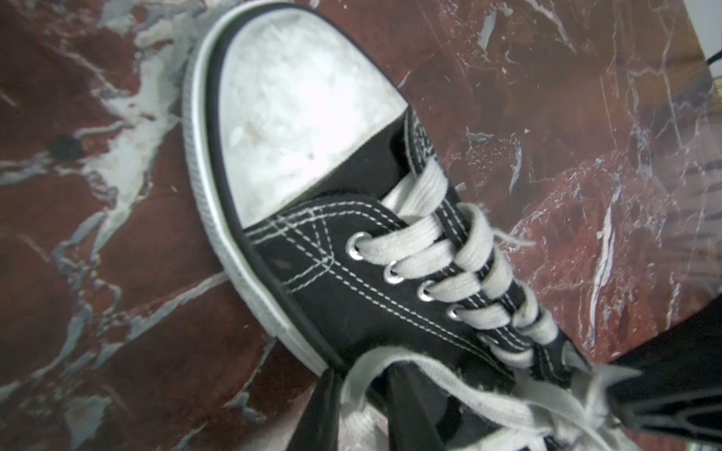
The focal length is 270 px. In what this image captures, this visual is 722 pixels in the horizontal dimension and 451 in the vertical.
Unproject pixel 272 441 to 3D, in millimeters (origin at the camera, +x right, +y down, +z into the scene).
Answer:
(-34, 78, 106)

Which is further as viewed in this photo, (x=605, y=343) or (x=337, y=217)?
(x=605, y=343)

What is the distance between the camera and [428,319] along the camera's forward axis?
4.24 inches

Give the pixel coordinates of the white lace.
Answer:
(459, 387)

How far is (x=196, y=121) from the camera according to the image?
7.7 centimetres

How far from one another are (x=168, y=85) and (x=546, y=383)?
170 millimetres

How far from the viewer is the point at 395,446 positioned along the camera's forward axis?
0.224ft

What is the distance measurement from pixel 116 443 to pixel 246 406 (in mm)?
38

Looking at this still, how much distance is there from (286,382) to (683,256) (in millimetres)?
383

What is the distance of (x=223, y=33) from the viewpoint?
7.7 cm

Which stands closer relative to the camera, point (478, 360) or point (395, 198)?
point (395, 198)

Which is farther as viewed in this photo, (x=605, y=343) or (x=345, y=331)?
(x=605, y=343)

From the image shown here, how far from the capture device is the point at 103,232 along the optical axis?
3.55 inches

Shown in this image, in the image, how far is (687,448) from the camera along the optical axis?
236mm

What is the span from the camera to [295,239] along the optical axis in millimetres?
83

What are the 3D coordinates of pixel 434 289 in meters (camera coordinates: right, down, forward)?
(0.026, 0.021, 0.098)

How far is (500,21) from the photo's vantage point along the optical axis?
7.27 inches

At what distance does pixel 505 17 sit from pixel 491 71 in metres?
0.045
